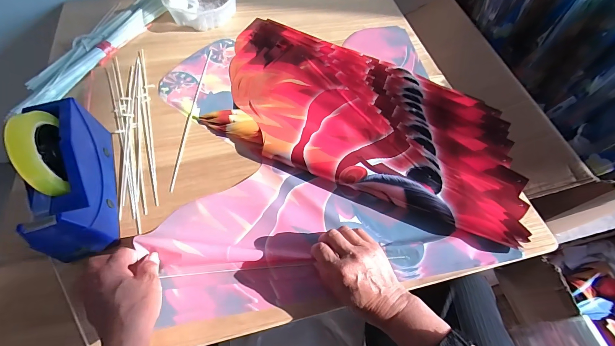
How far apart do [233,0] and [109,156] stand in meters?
0.44

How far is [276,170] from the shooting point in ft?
1.52

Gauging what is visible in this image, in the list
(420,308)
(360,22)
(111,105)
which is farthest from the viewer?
(360,22)

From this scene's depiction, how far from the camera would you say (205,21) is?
2.040 feet

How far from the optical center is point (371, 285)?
32.7cm

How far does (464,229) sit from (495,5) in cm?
58.0

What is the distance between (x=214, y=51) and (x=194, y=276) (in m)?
0.45

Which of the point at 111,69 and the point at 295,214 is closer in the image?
the point at 295,214

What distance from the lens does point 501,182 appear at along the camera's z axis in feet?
1.42

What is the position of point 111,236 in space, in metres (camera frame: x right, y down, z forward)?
(-0.260, 0.084, 0.377)

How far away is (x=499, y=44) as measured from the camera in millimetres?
693

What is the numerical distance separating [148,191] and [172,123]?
13.3 centimetres

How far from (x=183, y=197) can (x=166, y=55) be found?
338 mm

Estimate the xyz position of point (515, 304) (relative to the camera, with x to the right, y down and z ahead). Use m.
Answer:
(0.428, 0.269, 0.585)

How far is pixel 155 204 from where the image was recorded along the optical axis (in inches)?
16.76

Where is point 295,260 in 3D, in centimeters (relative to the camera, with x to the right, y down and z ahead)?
(-1.6, 11.8, 38.7)

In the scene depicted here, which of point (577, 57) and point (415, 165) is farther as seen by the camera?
point (577, 57)

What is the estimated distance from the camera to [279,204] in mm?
432

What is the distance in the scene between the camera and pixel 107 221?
378 mm

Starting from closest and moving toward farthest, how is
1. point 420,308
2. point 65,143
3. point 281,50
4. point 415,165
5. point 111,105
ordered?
1. point 420,308
2. point 65,143
3. point 415,165
4. point 111,105
5. point 281,50

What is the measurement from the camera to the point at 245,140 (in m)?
0.48

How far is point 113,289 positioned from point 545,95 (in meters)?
1.00

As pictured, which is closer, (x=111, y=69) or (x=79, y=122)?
(x=79, y=122)
